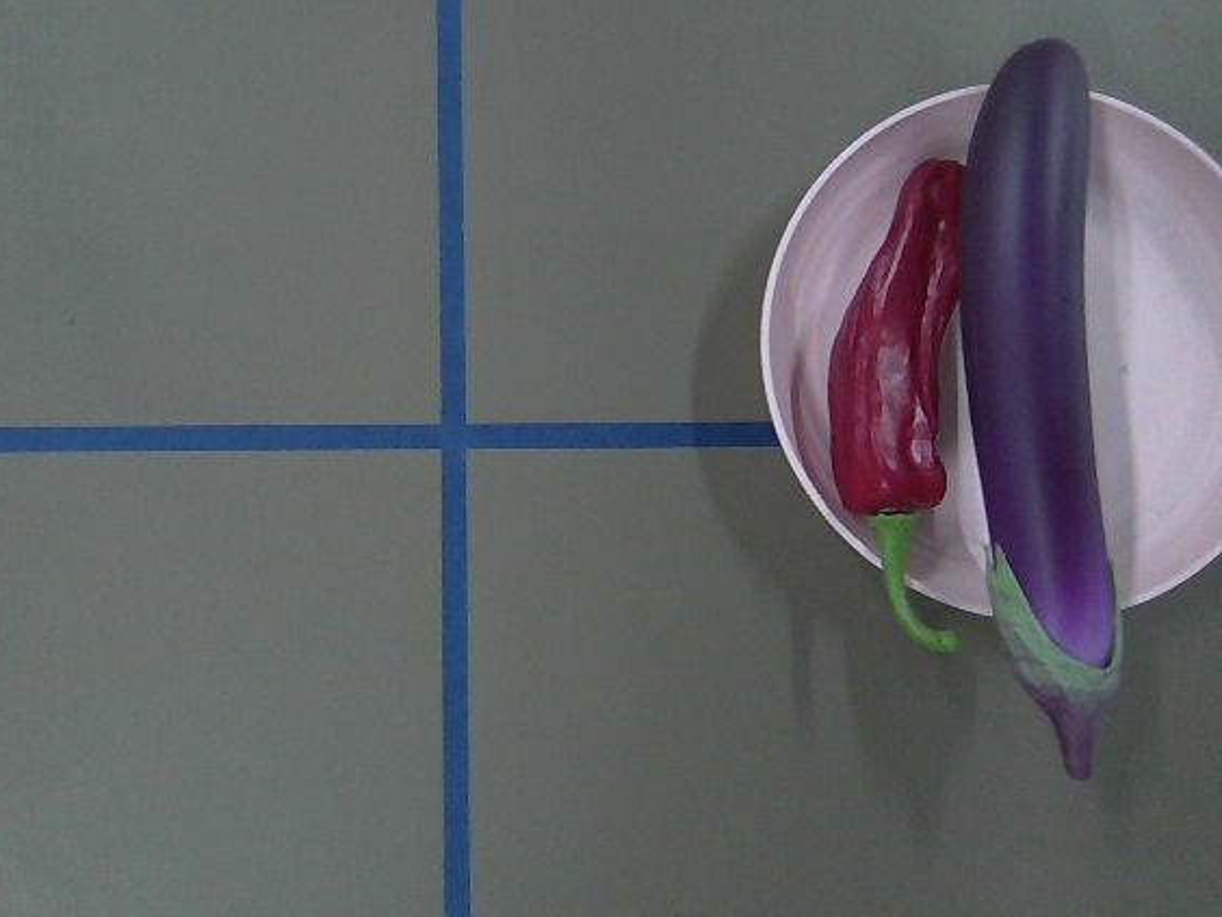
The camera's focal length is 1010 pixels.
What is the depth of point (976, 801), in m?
0.386
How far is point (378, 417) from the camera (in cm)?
39.8
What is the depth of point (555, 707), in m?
0.390
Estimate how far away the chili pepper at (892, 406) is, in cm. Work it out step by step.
Physical size ≈ 14.5 cm
Endpoints: (891, 603), (895, 208)
Apparent size = √((895 - 891)² + (603 - 208)²) = 395 px
Distance from the camera = focal length × physical size / apparent size = 1010 × 14.5 / 395 = 37.1 cm
